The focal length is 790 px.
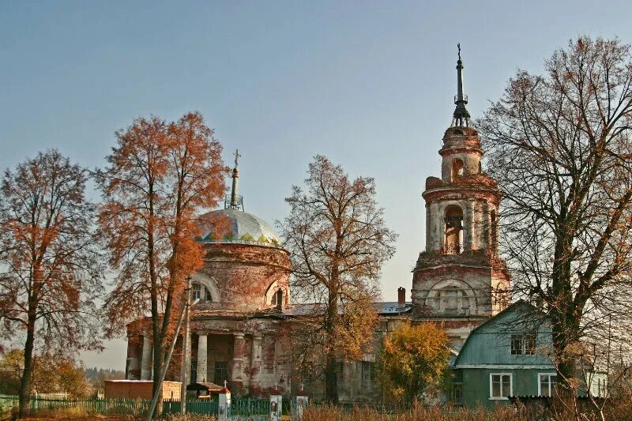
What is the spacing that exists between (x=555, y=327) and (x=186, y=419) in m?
8.74

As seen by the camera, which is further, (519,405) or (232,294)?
(232,294)

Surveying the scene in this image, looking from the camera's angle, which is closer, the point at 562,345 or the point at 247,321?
the point at 562,345

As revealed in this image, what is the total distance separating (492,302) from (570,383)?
586 cm

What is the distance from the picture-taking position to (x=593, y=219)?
17.3 meters

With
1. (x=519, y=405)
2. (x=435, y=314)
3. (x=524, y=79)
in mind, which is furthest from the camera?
(x=435, y=314)

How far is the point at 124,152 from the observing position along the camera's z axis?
82.5 feet

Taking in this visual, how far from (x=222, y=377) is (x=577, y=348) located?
993 inches

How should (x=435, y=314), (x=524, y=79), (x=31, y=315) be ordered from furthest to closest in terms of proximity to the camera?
(x=435, y=314), (x=31, y=315), (x=524, y=79)

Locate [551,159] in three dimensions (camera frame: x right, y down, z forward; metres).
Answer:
(5.48, -1.18, 18.30)

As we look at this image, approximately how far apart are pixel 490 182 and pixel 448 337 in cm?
1573

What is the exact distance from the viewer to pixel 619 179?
17078 millimetres

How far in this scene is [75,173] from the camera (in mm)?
27828

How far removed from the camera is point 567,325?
17375 millimetres

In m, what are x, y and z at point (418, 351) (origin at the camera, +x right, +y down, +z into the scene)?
(3.88, 5.34, 29.88)

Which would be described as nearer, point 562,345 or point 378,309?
point 562,345

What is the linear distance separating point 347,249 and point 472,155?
970 cm

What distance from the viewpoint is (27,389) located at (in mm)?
26328

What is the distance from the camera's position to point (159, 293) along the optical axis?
81.1 ft

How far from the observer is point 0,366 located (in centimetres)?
4728

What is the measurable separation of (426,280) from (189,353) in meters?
10.9

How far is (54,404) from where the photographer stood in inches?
1128

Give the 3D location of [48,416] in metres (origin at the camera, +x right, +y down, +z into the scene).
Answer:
(-9.05, 6.98, 26.64)
